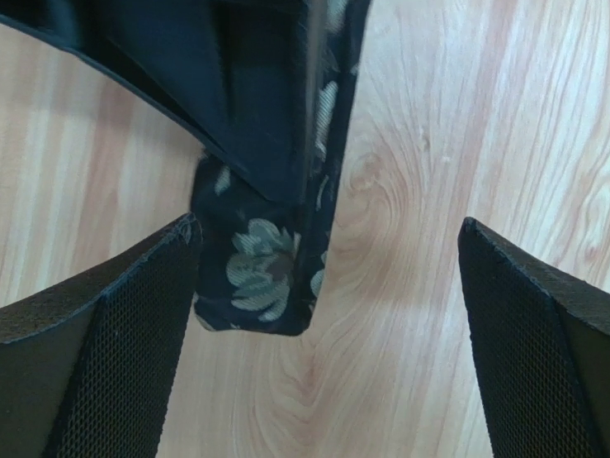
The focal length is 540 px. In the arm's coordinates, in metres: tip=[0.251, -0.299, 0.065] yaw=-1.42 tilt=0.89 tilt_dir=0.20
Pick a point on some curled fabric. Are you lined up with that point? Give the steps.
Curled fabric: at (267, 237)
Spot straight below the gripper: (338, 217)
Gap right in the picture ≈ -0.021 m
Gap up in the picture ≈ -0.004 m
Picture right, in the arm's axes = (cos(yaw), sin(yaw)) = (cos(-1.42), sin(-1.42)) = (0.150, -0.989)
Picture up, in the arm's axes = (-sin(yaw), cos(yaw)) = (0.989, 0.150)
Move = gap right × picture right + gap up × picture up = -0.021 × (0.150, -0.989) + (-0.004) × (0.989, 0.150) = (-0.007, 0.020) m
Goal = tip + move = (0.251, -0.299) + (-0.007, 0.020) = (0.244, -0.279) m
Distance to move = √((-0.007)² + 0.020²) = 0.021 m
Lined up (within 0.02 m)? 0.021 ≥ 0.02, so no
